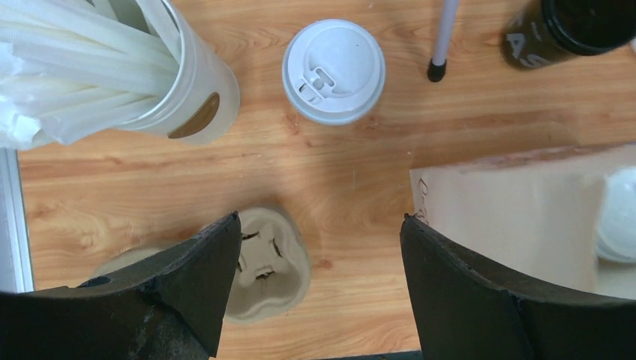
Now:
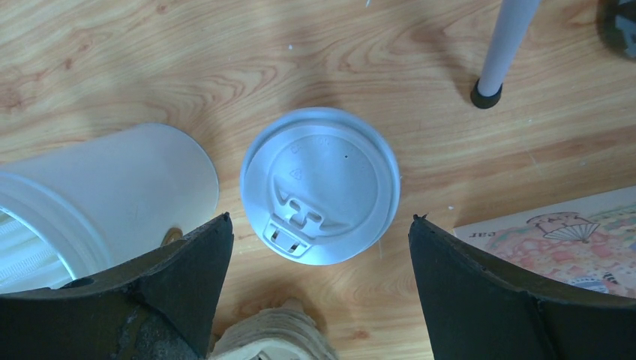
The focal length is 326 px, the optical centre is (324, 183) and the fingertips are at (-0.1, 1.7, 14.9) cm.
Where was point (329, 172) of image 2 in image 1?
[345, 54]
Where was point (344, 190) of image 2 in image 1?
[352, 67]
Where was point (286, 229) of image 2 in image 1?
[309, 85]
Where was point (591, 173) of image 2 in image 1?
[501, 141]
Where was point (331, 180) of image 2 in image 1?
[345, 59]
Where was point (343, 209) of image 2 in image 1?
[349, 80]
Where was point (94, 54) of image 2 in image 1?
out of view
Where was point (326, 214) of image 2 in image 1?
[337, 82]
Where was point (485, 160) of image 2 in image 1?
[434, 120]
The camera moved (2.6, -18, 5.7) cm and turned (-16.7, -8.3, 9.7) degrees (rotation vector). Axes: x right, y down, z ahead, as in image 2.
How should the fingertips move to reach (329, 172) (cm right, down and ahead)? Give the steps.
In image 1: (345, 54)
Lens distortion: small
With the camera's turn undone = (345, 54) rotated by (16.7, 8.3, -9.7) degrees = (366, -84)
Parallax in y = -84 − 172 = -256 px
Pixels from centre = -84 − 183 = -267 px
Depth = (focal length × move down − pixels from centre × move ahead) ÷ parallax = (326 × (-18) − (-267) × 5.7) ÷ (-256) = (-5868 − (-1521.9)) ÷ (-256) = -4346.1 ÷ (-256) = 17.0 cm
Right of the camera = (x − centre x) × depth ÷ focal length = (329 − 324) × 17.0 ÷ 326 = 0.3 cm
Down from the camera = (y − centre y) × depth ÷ focal length = (172 − 183) × 17.0 ÷ 326 = -0.6 cm
Offset = (right, down, depth) − fingertips = (0.3, -0.6, 17.0) − (-0.1, 1.7, 14.9) = (0.4, -2.3, 2.1) cm
Between the fingers? no
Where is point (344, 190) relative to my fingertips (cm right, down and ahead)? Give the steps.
In image 1: (352, 67)
Lens distortion: small
With the camera's turn undone = (352, 67) rotated by (16.7, 8.3, -9.7) degrees = (377, -69)
Parallax in y = -69 − 190 = -259 px
Pixels from centre = -69 − 183 = -252 px
Depth = (focal length × move down − pixels from centre × move ahead) ÷ parallax = (326 × (-18) − (-252) × 5.7) ÷ (-259) = (-5868 − (-1436.4)) ÷ (-259) = -4431.6 ÷ (-259) = 17.1 cm
Right of the camera = (x − centre x) × depth ÷ focal length = (344 − 324) × 17.1 ÷ 326 = 1.0 cm
Down from the camera = (y − centre y) × depth ÷ focal length = (190 − 183) × 17.1 ÷ 326 = 0.4 cm
Offset = (right, down, depth) − fingertips = (1.0, 0.4, 17.1) − (-0.1, 1.7, 14.9) = (1.1, -1.3, 2.2) cm
Between the fingers? no
